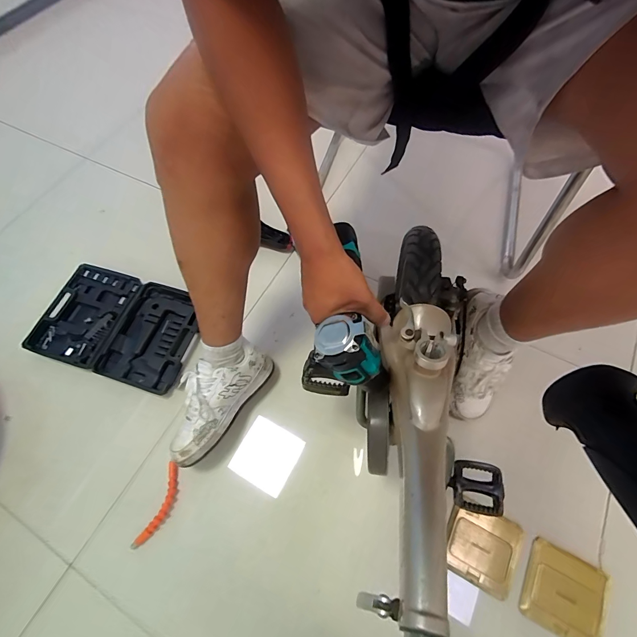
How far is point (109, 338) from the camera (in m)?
0.795
